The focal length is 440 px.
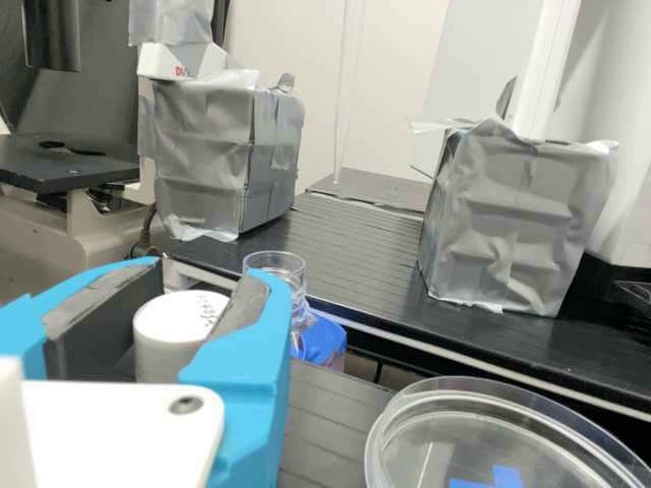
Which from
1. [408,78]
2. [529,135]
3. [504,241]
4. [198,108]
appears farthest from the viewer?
[408,78]

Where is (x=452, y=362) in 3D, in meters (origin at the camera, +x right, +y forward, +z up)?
(0.072, 0.262, -0.070)

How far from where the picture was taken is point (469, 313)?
0.29 m

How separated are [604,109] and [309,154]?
0.97 meters

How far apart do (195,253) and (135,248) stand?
157 mm

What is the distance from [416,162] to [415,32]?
638 millimetres

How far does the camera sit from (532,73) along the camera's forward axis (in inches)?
10.40

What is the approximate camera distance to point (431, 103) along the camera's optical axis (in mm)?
530

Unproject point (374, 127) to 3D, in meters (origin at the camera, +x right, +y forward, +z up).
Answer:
(0.119, 1.163, 0.305)

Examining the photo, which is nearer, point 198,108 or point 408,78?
point 198,108

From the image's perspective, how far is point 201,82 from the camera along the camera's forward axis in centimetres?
33.8

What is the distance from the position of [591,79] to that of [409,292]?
0.20m

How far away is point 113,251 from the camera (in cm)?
42.8

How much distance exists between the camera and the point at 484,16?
0.43m

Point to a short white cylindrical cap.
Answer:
[174,336]

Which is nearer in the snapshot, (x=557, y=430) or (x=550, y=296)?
(x=557, y=430)

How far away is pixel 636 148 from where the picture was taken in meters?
0.28

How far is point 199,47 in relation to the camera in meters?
0.36
